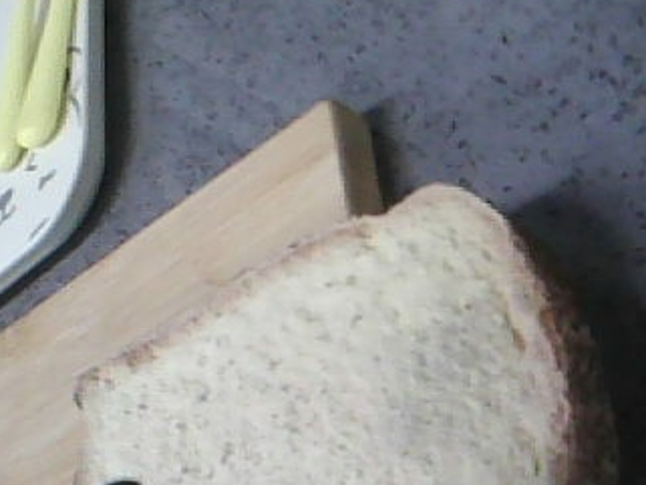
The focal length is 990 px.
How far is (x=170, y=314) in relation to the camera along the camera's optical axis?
0.933 feet

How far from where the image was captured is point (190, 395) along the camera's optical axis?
23.6 centimetres

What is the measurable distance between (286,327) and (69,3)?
0.891ft

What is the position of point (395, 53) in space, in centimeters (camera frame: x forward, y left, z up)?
(28.6, -2.1, 5.4)

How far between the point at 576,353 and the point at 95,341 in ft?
0.570

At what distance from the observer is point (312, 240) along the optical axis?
0.737 ft

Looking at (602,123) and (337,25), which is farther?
(337,25)

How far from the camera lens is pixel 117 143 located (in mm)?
380

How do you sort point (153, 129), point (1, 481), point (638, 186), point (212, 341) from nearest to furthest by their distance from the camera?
1. point (638, 186)
2. point (212, 341)
3. point (1, 481)
4. point (153, 129)

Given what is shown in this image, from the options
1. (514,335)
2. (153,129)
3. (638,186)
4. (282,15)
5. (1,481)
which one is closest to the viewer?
(514,335)

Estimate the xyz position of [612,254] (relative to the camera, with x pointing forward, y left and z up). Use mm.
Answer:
(208, -62, -3)

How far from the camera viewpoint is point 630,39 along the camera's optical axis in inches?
8.98

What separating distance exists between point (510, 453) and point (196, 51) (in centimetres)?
23.7

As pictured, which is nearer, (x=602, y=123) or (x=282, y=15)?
(x=602, y=123)

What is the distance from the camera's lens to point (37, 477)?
299mm

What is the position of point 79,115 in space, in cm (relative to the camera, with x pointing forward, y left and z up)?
(40.1, 9.5, 5.0)

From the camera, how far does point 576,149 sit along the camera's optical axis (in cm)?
22.7

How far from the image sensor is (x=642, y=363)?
19.4 centimetres

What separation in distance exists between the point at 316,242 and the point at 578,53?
0.079m

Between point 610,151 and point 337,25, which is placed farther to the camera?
point 337,25

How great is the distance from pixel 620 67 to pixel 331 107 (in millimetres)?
79

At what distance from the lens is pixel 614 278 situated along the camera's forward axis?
0.206 metres

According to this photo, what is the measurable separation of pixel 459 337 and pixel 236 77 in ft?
0.586
